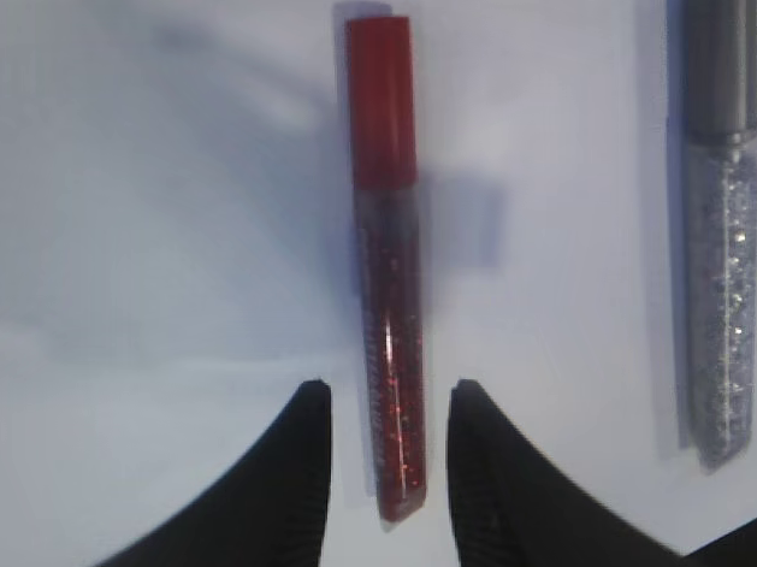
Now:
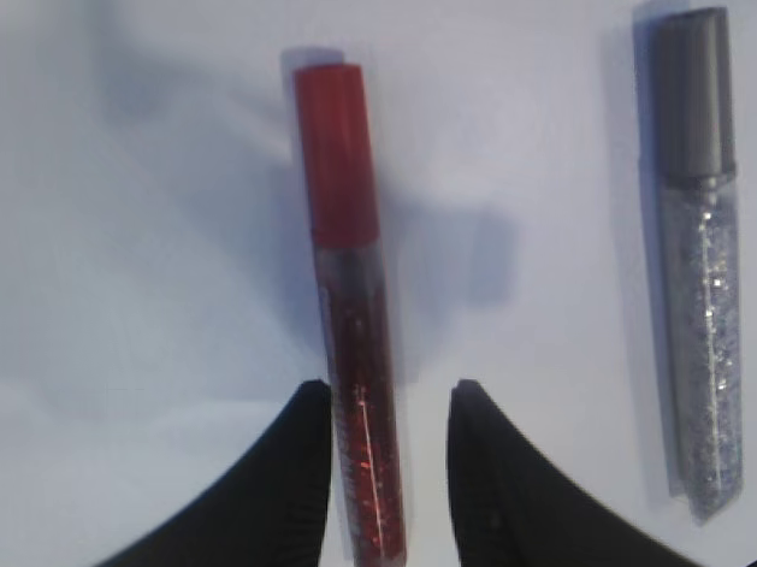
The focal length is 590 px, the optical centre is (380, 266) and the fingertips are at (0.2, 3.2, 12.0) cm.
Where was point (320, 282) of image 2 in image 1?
[359, 223]
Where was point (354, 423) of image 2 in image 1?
[385, 358]
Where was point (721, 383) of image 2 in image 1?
[735, 334]
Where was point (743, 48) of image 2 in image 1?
out of view
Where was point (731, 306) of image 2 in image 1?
[748, 259]
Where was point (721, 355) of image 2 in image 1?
[737, 307]
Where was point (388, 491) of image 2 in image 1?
[412, 426]
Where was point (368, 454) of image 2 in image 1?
[395, 389]
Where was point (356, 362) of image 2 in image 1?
[389, 300]
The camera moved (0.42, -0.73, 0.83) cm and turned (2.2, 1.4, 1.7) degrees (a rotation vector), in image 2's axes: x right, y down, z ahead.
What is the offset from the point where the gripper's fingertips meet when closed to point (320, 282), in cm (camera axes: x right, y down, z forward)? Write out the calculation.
Same point in image 1: (359, 223)
Lens distortion: small
With the camera's turn undone = (359, 223) rotated by (-2.2, -1.4, -1.7) degrees = (344, 247)
Disparity in y = 247 − 282 = -35 px
Pixels from centre = 247 − 266 = -19 px
Depth = (focal length × move down − pixels from centre × move ahead) / disparity = (590 × (-0.73) − (-19) × 0.83) / (-35) = (-430.7 − (-15.77)) / (-35) = -414.93 / (-35) = 11.9 cm
Right of the camera = (x − centre x) × depth / focal length = (320 − 380) × 11.9 / 590 = -1.2 cm
Down from the camera = (y − centre y) × depth / focal length = (282 − 266) × 11.9 / 590 = 0.3 cm
From the fingertips = (right, down, depth) − fingertips = (-1.2, 0.3, 11.9) − (0.2, 3.2, 12.0) = (-1.4, -2.9, -0.1) cm
Between the fingers? no
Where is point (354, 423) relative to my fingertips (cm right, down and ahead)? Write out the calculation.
Same point in image 1: (385, 358)
Lens distortion: small
With the camera's turn undone = (385, 358) rotated by (-2.2, -1.4, -1.7) degrees = (374, 381)
Disparity in y = 381 − 423 = -42 px
Pixels from centre = 381 − 266 = 115 px
Depth = (focal length × move down − pixels from centre × move ahead) / disparity = (590 × (-0.73) − 115 × 0.83) / (-42) = (-430.7 − 95.45) / (-42) = -526.15 / (-42) = 12.5 cm
Right of the camera = (x − centre x) × depth / focal length = (354 − 380) × 12.5 / 590 = -0.6 cm
Down from the camera = (y − centre y) × depth / focal length = (423 − 266) × 12.5 / 590 = 3.3 cm
From the fingertips = (right, down, depth) − fingertips = (-0.6, 3.3, 12.5) − (0.2, 3.2, 12.0) = (-0.8, 0.1, 0.5) cm
Between the fingers? yes
